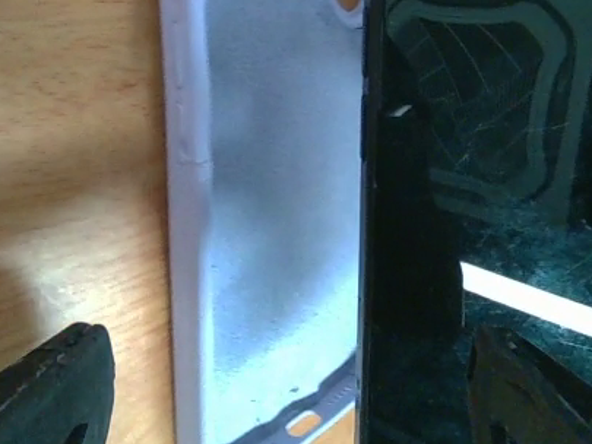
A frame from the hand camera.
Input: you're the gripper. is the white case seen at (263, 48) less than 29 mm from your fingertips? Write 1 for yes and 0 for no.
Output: 0
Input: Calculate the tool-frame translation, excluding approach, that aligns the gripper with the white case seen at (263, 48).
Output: 7 mm left, 37 mm up
